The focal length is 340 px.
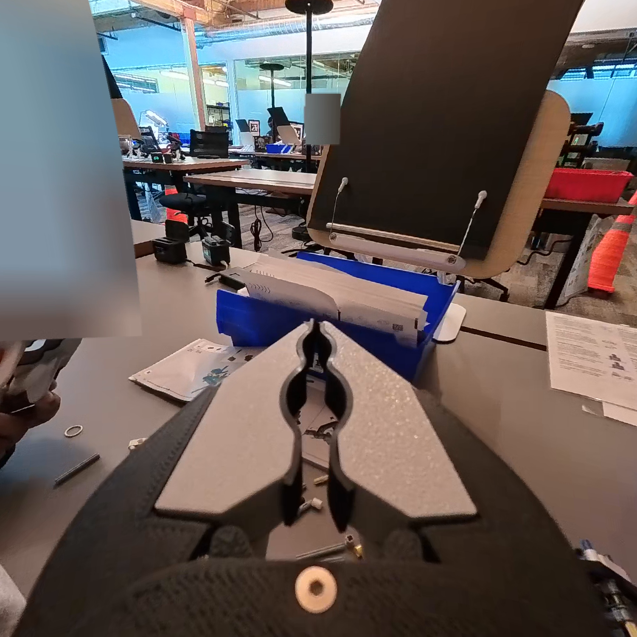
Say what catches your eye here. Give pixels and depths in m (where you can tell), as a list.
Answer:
- printed sheet [625,356]: 0.528 m
- grey table [506,452]
- grey axle [77,469]: 0.312 m
- dark book stand [439,121]: 0.515 m

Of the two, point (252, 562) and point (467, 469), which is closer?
point (252, 562)

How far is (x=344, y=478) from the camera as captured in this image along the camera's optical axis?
68mm

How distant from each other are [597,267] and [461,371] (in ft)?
9.388

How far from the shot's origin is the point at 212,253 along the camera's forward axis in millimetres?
844

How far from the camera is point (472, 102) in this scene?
0.498 m

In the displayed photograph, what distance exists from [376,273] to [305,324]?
1.496 feet

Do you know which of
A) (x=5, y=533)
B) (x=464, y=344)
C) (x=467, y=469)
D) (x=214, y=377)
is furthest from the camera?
(x=464, y=344)

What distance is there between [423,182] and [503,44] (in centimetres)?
19.3

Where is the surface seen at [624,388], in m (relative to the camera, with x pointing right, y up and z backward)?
(0.411, -0.097, -0.451)

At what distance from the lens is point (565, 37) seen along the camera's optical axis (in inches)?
18.17

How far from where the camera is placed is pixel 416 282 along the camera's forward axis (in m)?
0.542

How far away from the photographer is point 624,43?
17.649 ft

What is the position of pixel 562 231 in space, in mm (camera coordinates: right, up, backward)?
(1130, 387, -1628)

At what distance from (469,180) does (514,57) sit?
16.2cm

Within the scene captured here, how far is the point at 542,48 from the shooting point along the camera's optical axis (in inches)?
18.51

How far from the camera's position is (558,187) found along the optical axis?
5.141 feet

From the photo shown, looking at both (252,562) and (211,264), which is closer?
(252,562)
